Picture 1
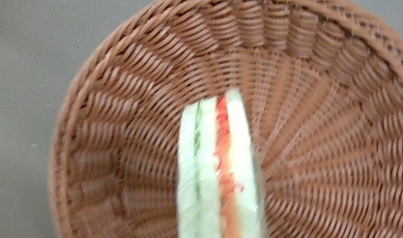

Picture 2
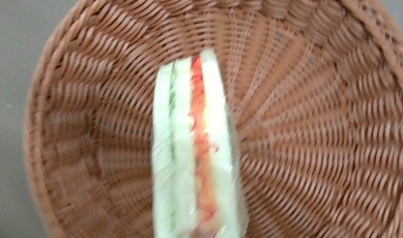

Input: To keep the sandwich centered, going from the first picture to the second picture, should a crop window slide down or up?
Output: up
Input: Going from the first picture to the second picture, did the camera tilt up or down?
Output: down
